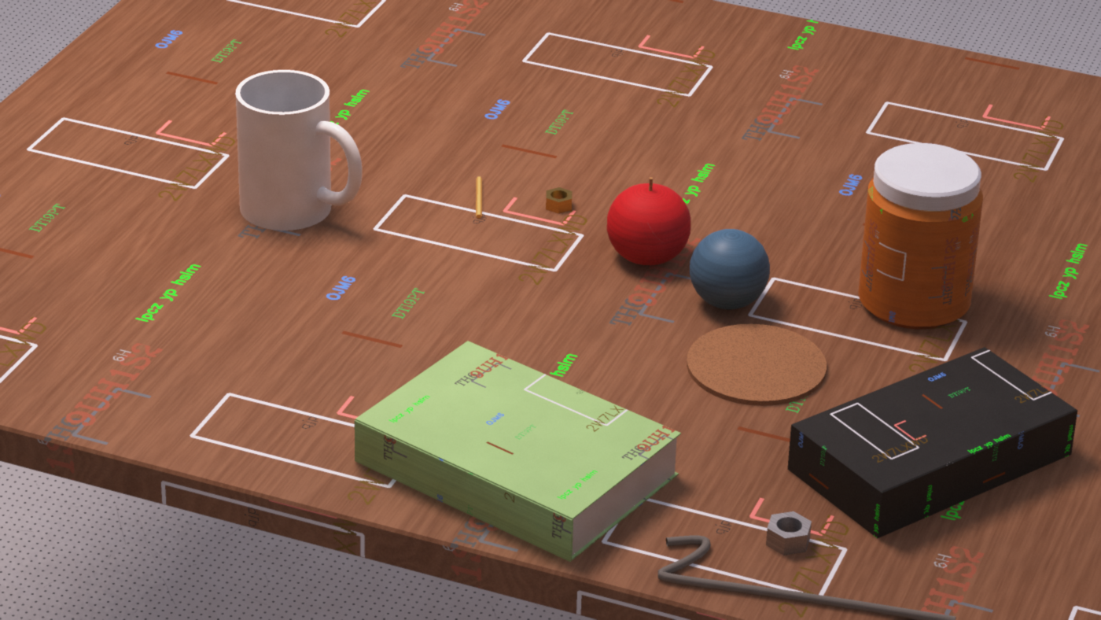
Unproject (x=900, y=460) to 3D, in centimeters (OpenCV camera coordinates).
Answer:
(22.2, 9.6, 191.7)

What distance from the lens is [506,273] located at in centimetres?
216.7

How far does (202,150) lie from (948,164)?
58.5cm

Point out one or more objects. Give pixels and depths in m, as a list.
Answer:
- coaster (756, 364): 2.067 m
- box (931, 441): 1.936 m

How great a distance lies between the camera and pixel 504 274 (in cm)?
216.5

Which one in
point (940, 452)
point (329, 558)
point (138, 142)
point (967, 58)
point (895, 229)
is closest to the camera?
point (940, 452)

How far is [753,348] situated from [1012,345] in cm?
18.3

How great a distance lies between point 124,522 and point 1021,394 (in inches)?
47.43

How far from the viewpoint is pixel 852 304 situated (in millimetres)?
2143

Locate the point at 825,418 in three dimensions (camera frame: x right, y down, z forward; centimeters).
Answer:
(17.8, 7.0, 195.5)

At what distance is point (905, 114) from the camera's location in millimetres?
2384

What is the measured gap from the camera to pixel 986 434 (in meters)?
1.944

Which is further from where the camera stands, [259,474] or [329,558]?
[329,558]

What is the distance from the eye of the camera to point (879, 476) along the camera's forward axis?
1902 mm

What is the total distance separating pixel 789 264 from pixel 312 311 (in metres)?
0.349

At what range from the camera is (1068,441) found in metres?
1.981

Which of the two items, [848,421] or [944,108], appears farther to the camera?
[944,108]

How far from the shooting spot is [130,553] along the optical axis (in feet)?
9.488
